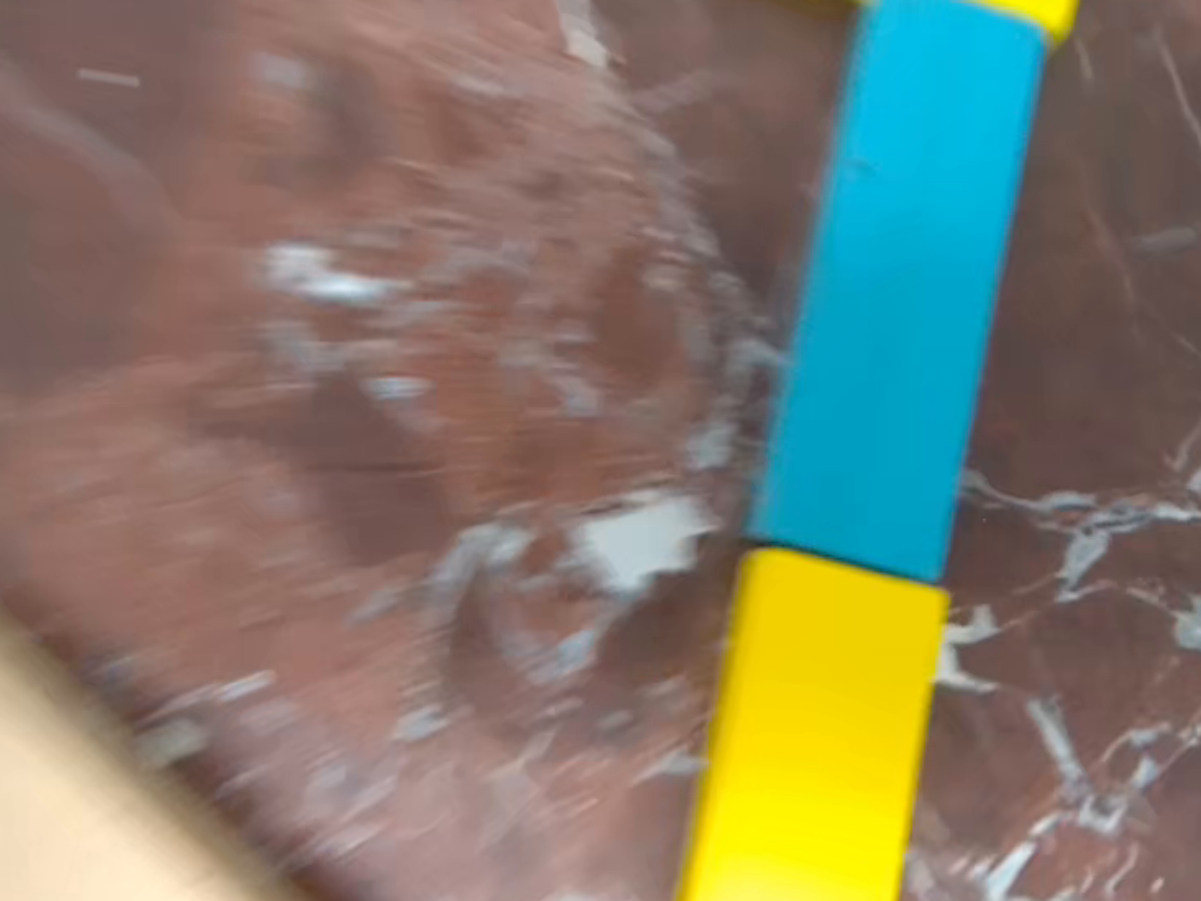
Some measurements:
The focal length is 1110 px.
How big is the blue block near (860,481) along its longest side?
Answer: 8.9 centimetres
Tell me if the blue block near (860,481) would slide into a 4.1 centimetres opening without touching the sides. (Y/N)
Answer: Y
